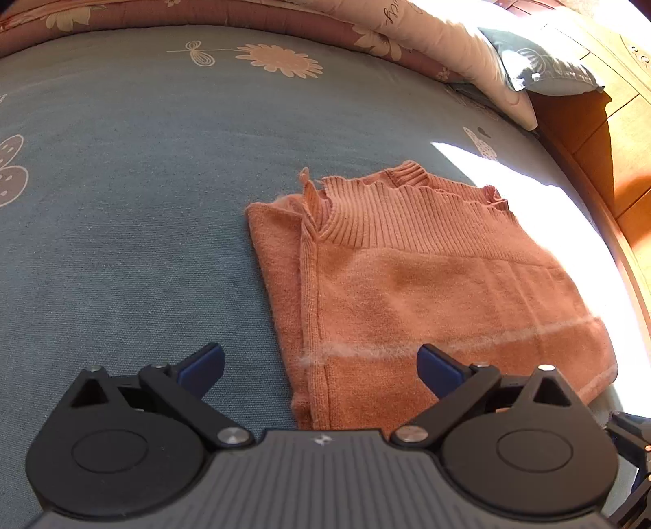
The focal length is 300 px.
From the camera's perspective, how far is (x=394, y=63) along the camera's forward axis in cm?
59.2

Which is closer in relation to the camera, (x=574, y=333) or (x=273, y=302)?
(x=273, y=302)

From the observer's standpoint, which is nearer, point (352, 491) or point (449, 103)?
point (352, 491)

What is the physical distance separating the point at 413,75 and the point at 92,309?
0.757 meters

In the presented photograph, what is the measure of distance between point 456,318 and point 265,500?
0.213 meters

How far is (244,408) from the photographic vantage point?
161 mm

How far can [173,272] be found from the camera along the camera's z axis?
18.5 cm

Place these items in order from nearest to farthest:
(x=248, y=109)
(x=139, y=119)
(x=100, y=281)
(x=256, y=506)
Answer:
(x=256, y=506) < (x=100, y=281) < (x=139, y=119) < (x=248, y=109)

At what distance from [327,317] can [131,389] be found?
0.123 m

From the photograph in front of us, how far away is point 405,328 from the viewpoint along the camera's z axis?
19.4 cm

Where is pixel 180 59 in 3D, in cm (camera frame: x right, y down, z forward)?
(-20.9, -31.8, 32.5)

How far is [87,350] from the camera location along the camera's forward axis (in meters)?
0.140

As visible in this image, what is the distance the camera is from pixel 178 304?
177 mm

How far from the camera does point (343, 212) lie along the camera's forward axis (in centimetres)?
23.2

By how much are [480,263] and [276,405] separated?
8.51 inches

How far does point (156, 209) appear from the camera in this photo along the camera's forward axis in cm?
20.2

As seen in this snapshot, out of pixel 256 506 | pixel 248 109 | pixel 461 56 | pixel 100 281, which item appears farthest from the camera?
pixel 461 56

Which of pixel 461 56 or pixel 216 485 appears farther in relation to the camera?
pixel 461 56

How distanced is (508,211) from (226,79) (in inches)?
16.02

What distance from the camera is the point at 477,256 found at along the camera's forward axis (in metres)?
0.261

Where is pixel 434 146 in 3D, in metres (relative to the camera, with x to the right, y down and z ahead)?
(0.164, -0.189, 0.395)

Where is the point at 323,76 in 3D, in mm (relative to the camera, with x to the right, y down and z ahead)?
(1, -317, 409)

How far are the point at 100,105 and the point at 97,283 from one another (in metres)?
0.239
